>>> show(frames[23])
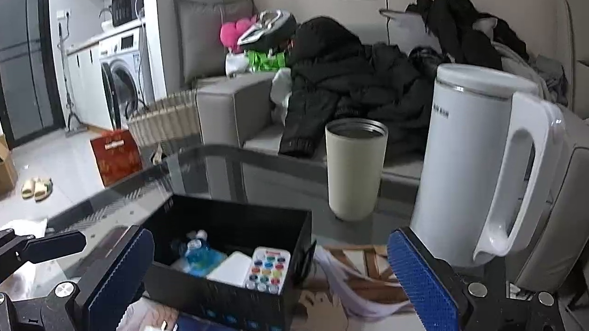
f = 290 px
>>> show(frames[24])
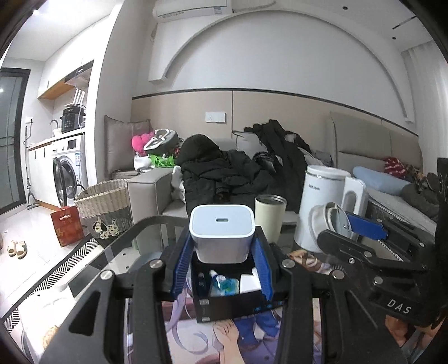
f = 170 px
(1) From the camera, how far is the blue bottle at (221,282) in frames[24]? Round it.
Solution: 27 centimeters
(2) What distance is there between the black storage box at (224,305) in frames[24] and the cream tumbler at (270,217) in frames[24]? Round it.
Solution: 26 centimeters
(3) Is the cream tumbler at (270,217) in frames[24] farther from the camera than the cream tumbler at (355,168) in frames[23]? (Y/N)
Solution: Y
